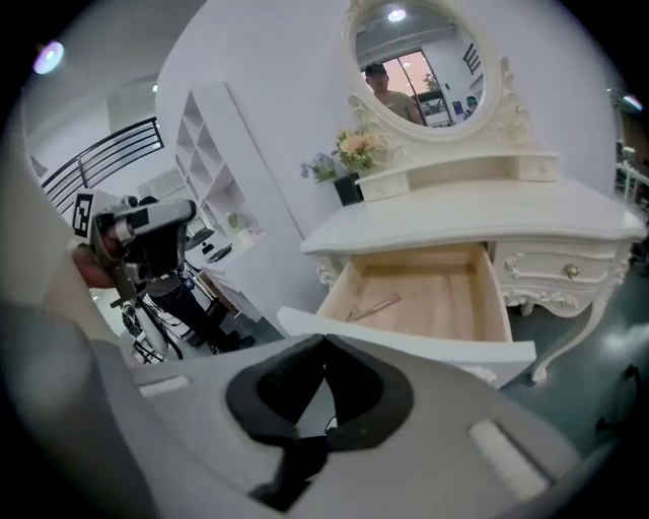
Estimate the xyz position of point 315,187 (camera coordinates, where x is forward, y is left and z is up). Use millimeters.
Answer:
(851, 67, 415)

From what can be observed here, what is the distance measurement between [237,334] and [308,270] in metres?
1.063

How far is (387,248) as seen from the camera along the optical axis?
0.309 meters

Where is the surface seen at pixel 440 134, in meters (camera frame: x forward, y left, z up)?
(0.382, -0.402, 0.439)

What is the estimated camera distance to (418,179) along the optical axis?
49.1 cm

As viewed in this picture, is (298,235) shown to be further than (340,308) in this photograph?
Yes

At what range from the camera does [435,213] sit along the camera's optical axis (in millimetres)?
310

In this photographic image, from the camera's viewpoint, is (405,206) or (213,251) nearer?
(405,206)

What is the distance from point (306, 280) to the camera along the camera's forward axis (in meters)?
1.222

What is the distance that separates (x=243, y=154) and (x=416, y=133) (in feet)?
3.134

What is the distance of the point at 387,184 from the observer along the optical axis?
1.637ft

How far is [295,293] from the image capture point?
112.9cm

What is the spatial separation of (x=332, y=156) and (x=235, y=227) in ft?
3.745

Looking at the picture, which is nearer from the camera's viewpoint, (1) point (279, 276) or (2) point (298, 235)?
(1) point (279, 276)

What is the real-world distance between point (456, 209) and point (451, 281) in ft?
0.551

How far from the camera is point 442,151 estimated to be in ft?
1.364

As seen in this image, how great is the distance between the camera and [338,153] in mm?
590

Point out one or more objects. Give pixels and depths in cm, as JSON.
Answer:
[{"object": "open drawer", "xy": [425, 295], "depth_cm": 31.0}]
